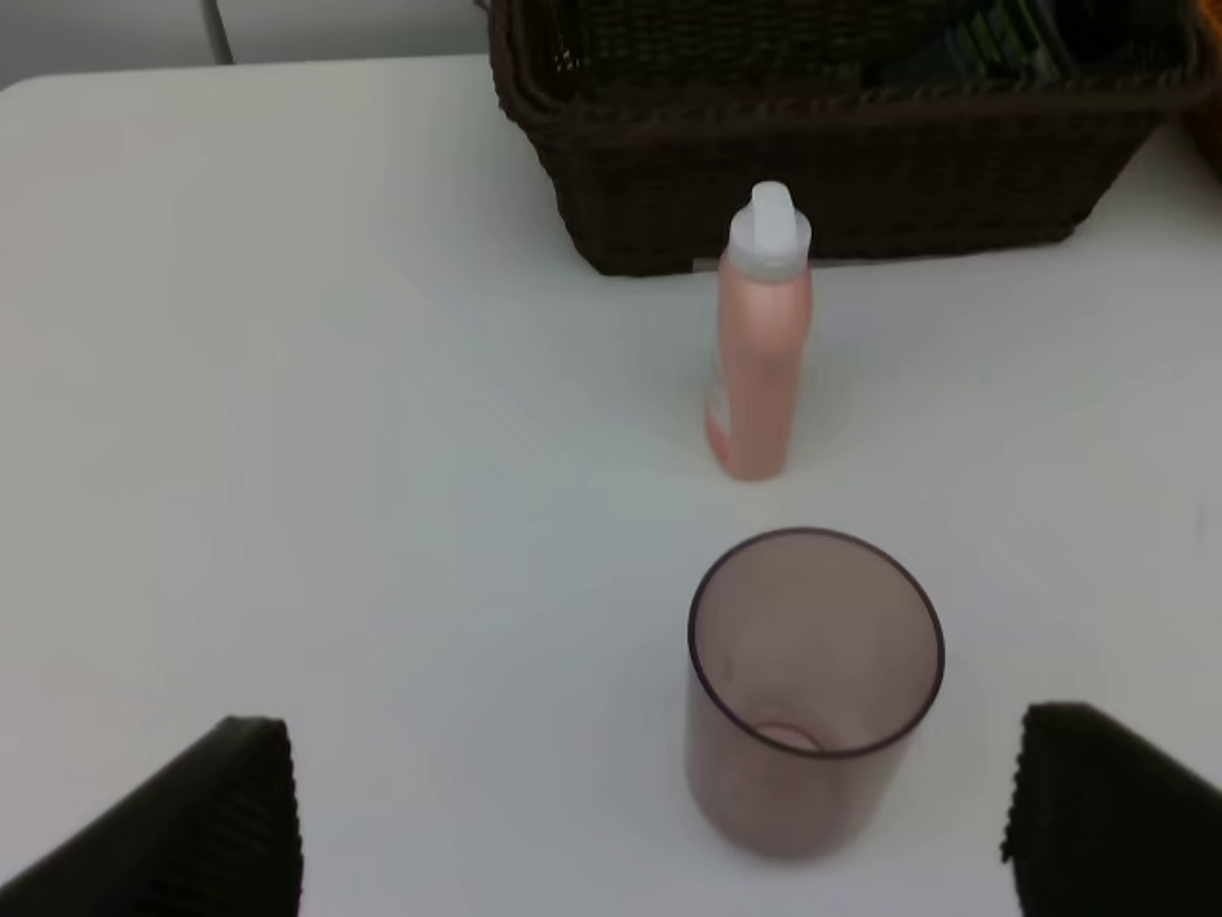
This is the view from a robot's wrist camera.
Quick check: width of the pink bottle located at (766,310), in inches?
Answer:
~1.3 in
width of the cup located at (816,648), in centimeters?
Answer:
~6.4 cm
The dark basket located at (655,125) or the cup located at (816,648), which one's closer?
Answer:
The cup
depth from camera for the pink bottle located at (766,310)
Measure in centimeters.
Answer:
~40.0 cm
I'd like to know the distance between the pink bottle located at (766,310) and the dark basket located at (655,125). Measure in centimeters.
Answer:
~9.4 cm
